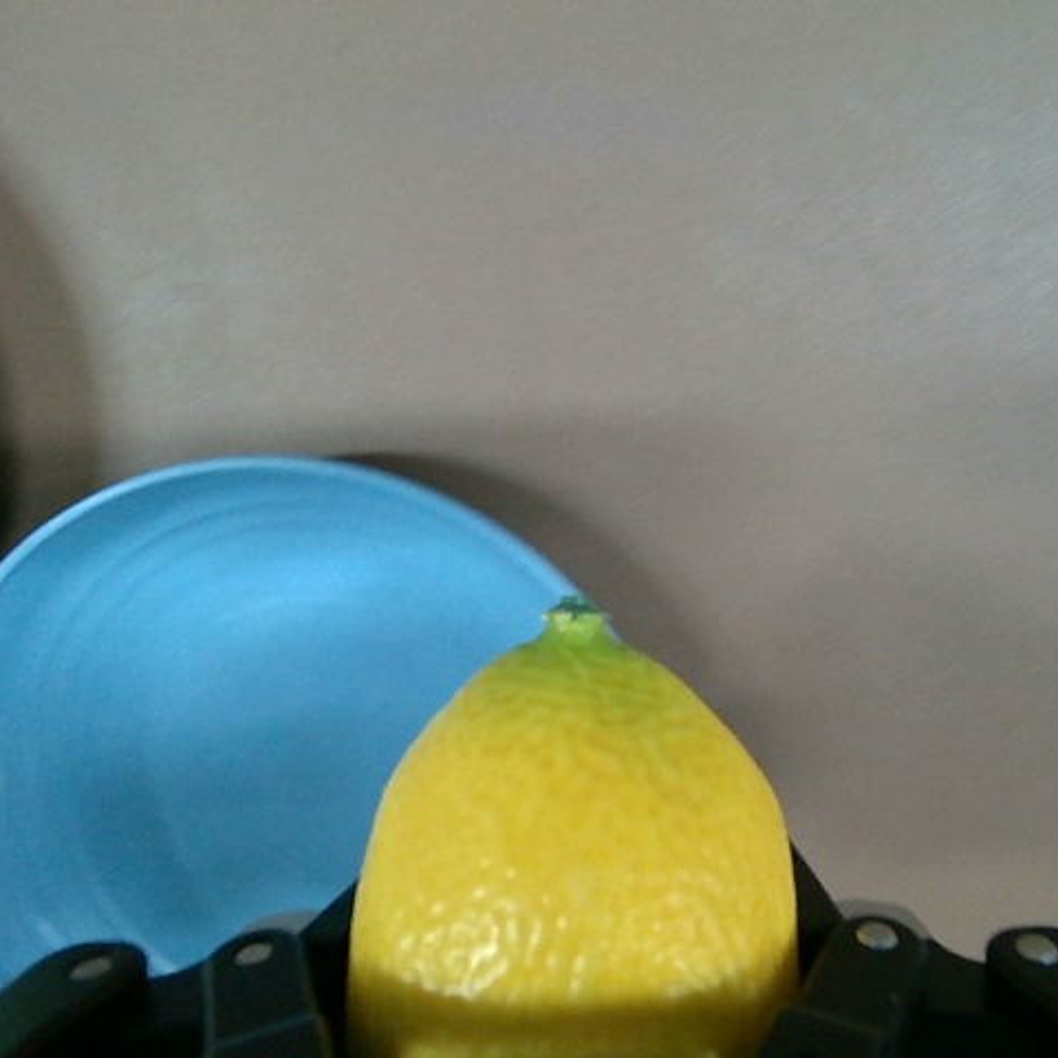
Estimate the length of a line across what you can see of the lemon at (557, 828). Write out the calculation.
Actual span ~ 5.6 cm
Edge pixels: (373, 828), (785, 828)
Apparent span = 785 - 373 = 412 px
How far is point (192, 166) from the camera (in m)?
0.21
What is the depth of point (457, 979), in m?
0.09
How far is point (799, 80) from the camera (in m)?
0.20
